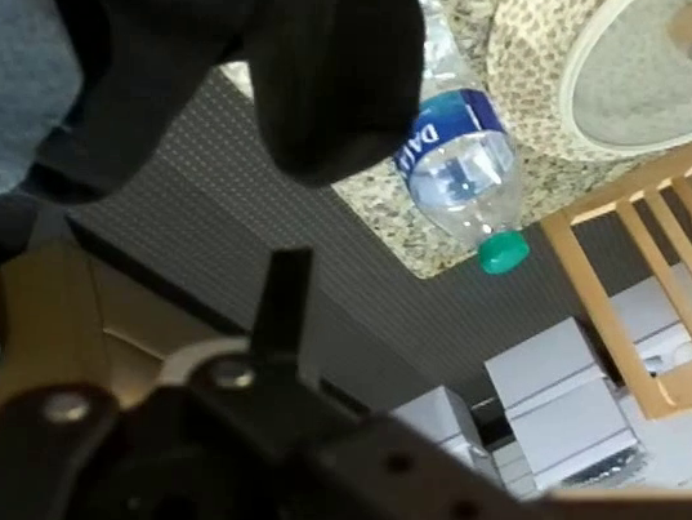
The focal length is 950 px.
Q1. Which one is closer up, the spot at <202, 343> or the spot at <284, 7>?
A1. spot at <284, 7>

Q2. What distance is the spot at <384, 230> from the camera at (centimetres)?
A2. 74.7

Q3. what depth is the spot at <652, 310> at
Give it in centimetres.
A3. 249.8

Q4. Guess how far the spot at <80, 150> is from the lens. Give it in centimetres.
A4. 20.3

Q5. Determine whether the spot at <307, 76> is positioned farther from the camera than the spot at <159, 169>. Write 1 for yes and 0 for no.
A5. 0

